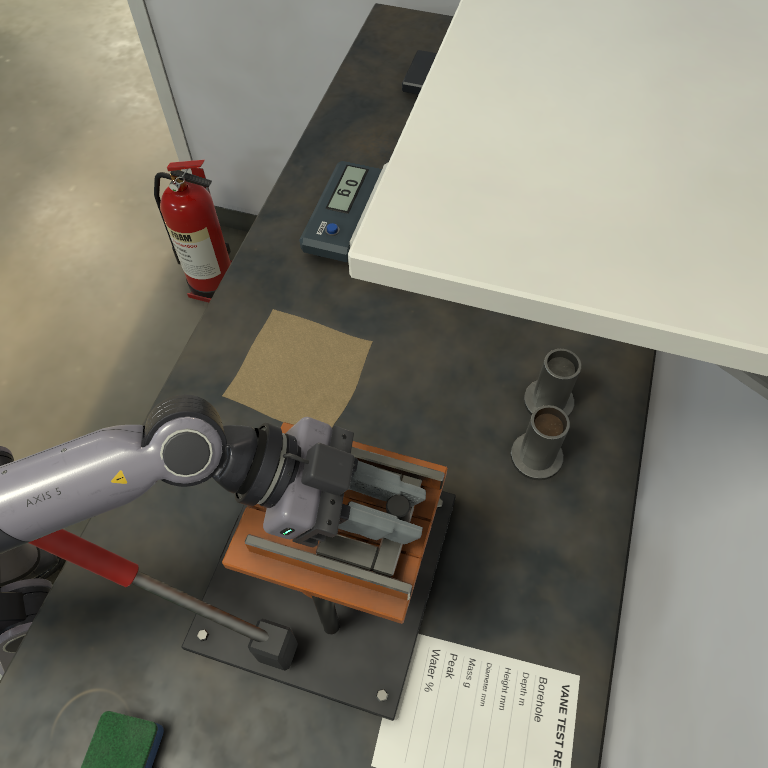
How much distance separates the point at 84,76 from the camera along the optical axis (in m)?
2.851

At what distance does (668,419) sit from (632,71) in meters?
0.541

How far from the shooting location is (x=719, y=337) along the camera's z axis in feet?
1.097

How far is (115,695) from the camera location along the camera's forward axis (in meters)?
0.811

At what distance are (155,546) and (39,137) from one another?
7.613ft

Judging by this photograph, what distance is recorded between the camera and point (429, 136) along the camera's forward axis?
41.0cm

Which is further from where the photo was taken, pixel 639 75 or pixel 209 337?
pixel 209 337

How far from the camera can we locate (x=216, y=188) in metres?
2.271

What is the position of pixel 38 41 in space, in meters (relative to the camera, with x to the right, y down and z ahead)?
(-1.452, -1.439, 2.977)

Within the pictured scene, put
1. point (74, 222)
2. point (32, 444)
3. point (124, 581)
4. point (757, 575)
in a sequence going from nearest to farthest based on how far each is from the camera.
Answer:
1. point (757, 575)
2. point (124, 581)
3. point (32, 444)
4. point (74, 222)

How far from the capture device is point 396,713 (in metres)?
0.798

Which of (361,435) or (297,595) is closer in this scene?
(297,595)

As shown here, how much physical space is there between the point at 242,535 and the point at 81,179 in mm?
2262

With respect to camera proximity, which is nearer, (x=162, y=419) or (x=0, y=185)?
(x=162, y=419)

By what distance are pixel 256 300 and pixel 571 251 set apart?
2.637 feet

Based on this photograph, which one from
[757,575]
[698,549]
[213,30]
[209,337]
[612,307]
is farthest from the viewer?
[213,30]

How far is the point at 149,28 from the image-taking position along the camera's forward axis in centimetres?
182.2

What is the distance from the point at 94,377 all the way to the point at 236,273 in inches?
45.62

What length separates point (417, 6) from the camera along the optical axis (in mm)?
1565

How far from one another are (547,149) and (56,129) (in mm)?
2770

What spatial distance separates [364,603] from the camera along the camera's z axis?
2.134 feet

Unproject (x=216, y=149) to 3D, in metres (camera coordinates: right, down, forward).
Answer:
(-0.502, -0.703, 2.125)

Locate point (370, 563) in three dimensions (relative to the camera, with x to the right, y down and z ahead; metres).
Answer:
(-0.012, 0.164, 0.649)
